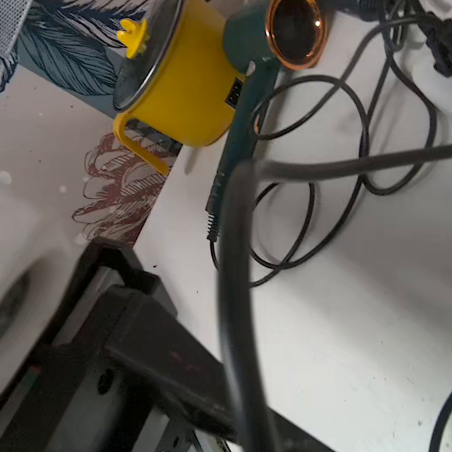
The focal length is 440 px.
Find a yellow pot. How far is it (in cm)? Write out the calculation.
Position in the image: (178, 83)
Opposite edges: (114, 127), (222, 35)
Span in the image = √((222 − 114)² + (127 − 35)²) = 142 px
Physical span ≈ 16.8 cm
Depth = focal length × physical span ÷ span in the image = 440 × 16.8 ÷ 142 = 52.1 cm
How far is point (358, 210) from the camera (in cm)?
35.9
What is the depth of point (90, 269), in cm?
15.2
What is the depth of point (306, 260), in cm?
38.8
